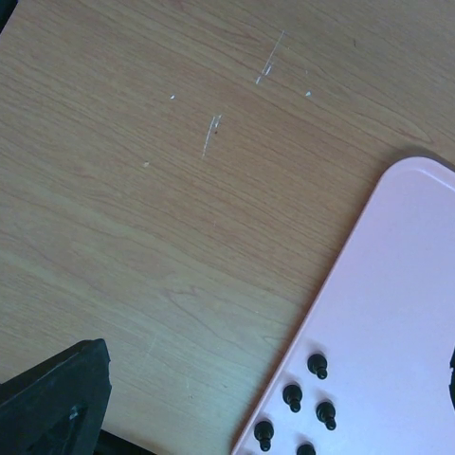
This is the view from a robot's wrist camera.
<question>What advance is still needed to bring the fingertips level with the pink tray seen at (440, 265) (m)? Leave out the unit.</question>
<answer>0.192</answer>
<question>Operator check: the black pawn seen at (293, 393) left or right of TCP?</question>
<answer>right</answer>
<question>If the gripper moves 0.2 m in the direction it points, is it still short of the black pawn seen at (293, 393), or not? Return a boolean.</question>
<answer>false</answer>
<question>Operator check: the pink tray left or right of TCP?</question>
<answer>right</answer>
